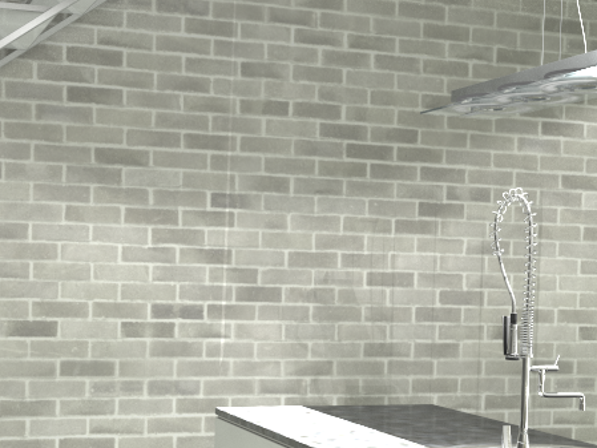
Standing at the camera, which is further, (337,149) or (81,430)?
(337,149)

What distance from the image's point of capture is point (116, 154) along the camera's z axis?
534 centimetres

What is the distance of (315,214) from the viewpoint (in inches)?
223

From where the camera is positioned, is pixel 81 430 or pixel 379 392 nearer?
pixel 81 430

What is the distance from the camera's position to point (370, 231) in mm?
5778

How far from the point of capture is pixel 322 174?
5.69m

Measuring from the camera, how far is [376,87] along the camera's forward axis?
19.1 ft

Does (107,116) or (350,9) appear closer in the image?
(107,116)

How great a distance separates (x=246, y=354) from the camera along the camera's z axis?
5531 mm

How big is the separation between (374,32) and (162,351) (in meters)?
1.85

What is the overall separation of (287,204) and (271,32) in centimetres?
80

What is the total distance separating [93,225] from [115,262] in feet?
0.63

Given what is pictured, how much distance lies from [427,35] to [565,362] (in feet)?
5.99

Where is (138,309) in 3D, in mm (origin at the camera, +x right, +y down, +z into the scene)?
(-729, 389, 5351)

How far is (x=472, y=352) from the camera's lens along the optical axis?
5962 mm

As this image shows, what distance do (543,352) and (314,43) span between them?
197 cm

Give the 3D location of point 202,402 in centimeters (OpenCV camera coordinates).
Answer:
(-45, 83, 545)

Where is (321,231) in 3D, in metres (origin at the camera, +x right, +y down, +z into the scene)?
(0.11, 0.04, 5.68)

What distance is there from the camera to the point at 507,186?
6.05m

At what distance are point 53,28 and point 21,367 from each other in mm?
1493

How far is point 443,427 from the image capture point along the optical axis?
3.94m
